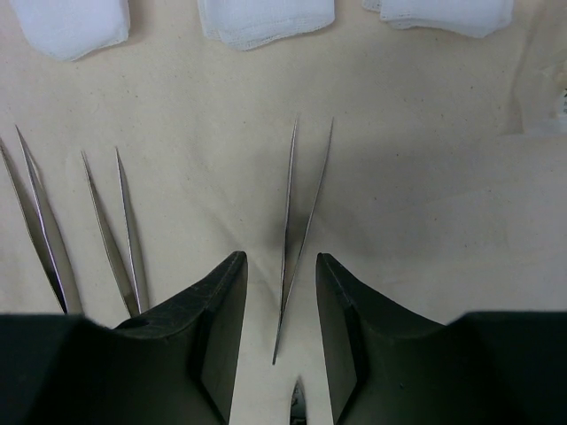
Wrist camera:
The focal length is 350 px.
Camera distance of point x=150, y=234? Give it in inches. 7.0 inches
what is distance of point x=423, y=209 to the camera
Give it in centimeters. 15.9 centimeters
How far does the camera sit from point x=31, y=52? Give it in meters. 0.154 meters
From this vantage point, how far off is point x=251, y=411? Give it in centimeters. 20.8 centimeters
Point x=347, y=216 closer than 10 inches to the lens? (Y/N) Y
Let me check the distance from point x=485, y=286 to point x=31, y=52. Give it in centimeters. 23.7 centimeters
